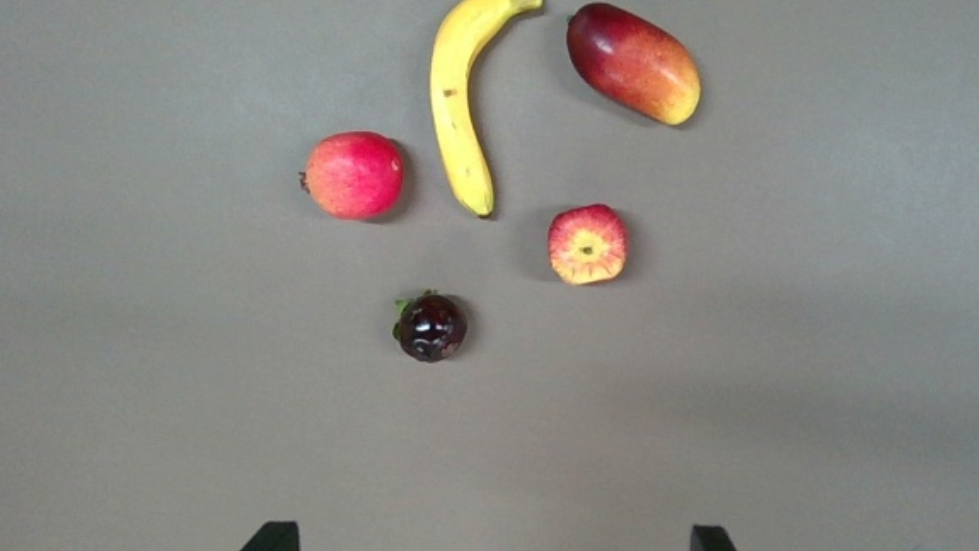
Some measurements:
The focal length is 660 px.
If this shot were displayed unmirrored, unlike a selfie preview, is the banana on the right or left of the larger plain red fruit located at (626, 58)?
Left
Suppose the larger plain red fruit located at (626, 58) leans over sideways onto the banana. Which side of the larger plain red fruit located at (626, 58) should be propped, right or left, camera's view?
Left
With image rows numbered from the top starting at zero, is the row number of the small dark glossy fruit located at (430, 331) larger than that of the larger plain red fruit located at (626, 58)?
Yes
